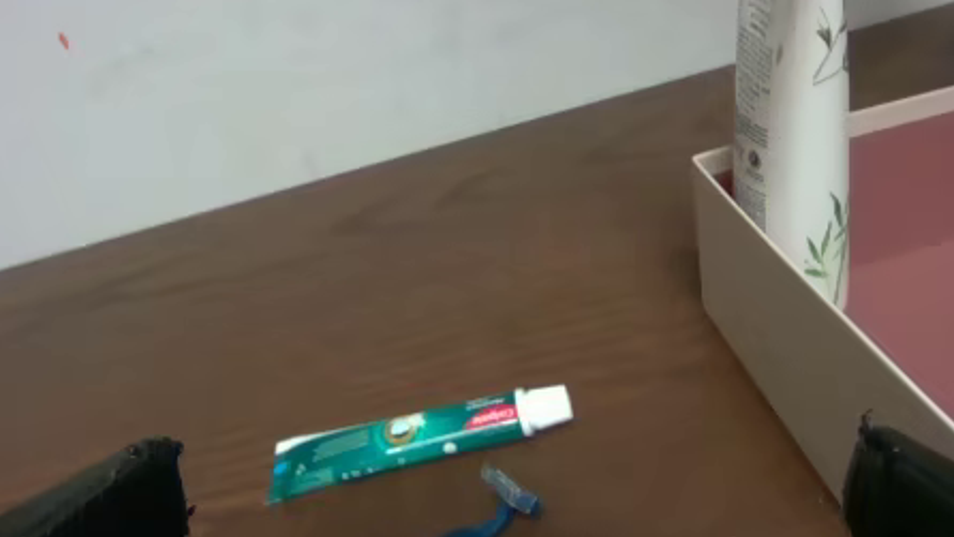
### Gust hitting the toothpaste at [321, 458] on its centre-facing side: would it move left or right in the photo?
Left

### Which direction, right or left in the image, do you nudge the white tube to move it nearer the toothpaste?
Left

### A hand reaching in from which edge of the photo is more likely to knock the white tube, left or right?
Right

